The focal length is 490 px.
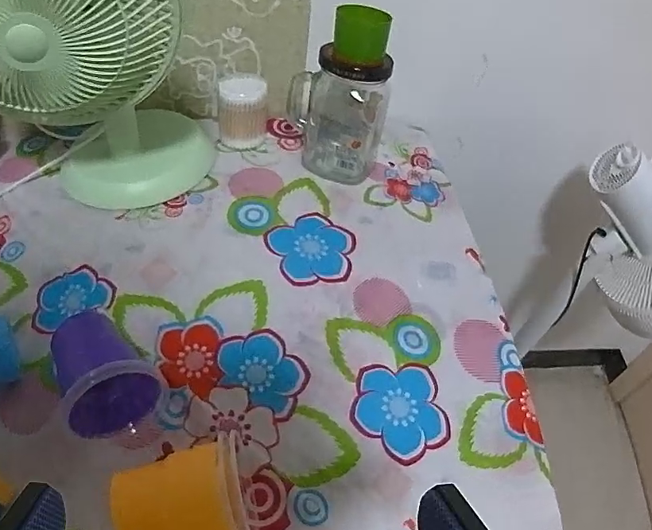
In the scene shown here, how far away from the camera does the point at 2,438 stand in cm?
29.4

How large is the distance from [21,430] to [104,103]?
0.896ft

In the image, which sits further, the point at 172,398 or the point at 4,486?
the point at 172,398

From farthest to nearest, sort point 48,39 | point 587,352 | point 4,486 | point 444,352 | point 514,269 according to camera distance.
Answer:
point 587,352 → point 514,269 → point 444,352 → point 48,39 → point 4,486

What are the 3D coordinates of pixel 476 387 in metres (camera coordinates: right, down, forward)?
(0.129, 0.097, 0.390)

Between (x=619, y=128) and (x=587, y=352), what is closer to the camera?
(x=619, y=128)

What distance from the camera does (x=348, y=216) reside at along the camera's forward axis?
0.502 metres

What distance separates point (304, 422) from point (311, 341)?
0.071 m

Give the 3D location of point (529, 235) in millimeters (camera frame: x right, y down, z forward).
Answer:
(379, -66, 861)

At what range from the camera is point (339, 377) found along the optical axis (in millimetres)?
375

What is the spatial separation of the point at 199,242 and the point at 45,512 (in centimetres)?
37.5

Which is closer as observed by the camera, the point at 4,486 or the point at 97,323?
the point at 4,486

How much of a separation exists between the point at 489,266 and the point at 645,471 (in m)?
0.876

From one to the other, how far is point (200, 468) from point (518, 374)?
290 millimetres

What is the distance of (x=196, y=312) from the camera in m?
0.397

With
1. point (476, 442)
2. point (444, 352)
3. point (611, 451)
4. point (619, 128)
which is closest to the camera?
point (476, 442)

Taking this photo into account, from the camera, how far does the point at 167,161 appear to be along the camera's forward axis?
0.494 m

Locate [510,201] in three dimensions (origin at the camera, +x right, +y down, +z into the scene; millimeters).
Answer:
(316, -116, 794)

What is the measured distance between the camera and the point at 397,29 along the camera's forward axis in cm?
55.2

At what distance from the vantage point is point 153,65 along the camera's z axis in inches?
13.82

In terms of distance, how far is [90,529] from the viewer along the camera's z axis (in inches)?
10.44

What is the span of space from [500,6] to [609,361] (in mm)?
1178

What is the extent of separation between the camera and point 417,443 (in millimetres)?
347
